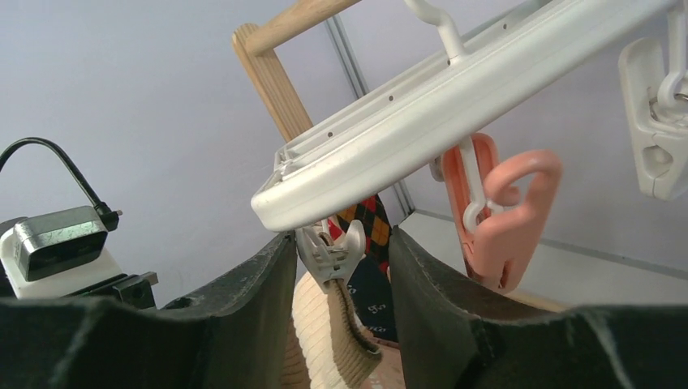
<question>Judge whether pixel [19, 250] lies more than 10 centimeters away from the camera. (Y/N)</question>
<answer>Y</answer>
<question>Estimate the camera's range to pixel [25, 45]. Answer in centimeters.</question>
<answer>58.4 centimeters</answer>
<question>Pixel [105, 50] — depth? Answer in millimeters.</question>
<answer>642 millimeters</answer>
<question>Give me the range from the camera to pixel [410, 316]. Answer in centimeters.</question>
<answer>10.2 centimeters</answer>
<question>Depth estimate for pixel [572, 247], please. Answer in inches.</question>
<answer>27.2 inches</answer>
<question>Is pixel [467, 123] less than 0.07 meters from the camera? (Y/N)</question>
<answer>N</answer>
